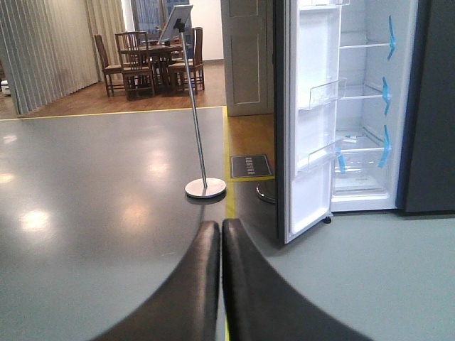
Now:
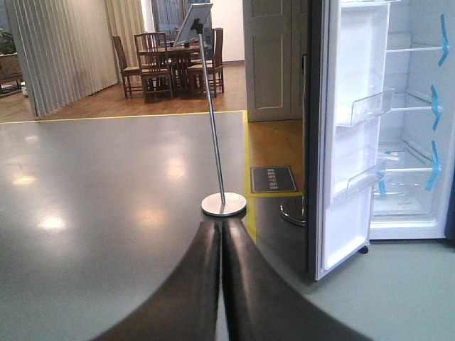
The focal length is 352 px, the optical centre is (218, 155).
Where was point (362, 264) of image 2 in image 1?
[326, 232]
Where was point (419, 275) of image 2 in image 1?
[373, 238]
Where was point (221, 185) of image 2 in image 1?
[203, 172]
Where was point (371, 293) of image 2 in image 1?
[332, 252]
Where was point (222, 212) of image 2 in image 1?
[204, 194]
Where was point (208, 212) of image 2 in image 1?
[191, 194]
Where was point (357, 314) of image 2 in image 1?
[319, 268]
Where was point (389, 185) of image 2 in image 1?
[348, 163]
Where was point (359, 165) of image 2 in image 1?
[320, 144]
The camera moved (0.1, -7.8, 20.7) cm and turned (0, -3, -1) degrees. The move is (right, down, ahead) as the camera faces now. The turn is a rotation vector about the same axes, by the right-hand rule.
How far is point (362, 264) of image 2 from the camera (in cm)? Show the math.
In image 1: (326, 232)
Lens distortion: small
Without the rotation = (326, 232) rotated by (0, 3, 1) degrees = (345, 235)
Parallax in y = 235 - 264 = -29 px
Pixels from centre = 235 - 155 = 80 px
Depth = (focal length × move down - pixels from centre × move ahead) / parallax = (352 × (-7.8) - 80 × 20.7) / (-29) = (-2745.6 - 1656) / (-29) = -4401.6 / (-29) = 151.8 cm
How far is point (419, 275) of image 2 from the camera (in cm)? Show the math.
In image 1: (373, 238)
Lens distortion: small
Without the rotation = (373, 238) rotated by (0, 3, 1) degrees = (394, 243)
Parallax in y = 243 - 275 = -32 px
Pixels from centre = 243 - 155 = 88 px
Depth = (focal length × move down - pixels from centre × move ahead) / parallax = (352 × (-7.8) - 88 × 20.7) / (-32) = (-2745.6 - 1821.6) / (-32) = -4567.2 / (-32) = 142.7 cm
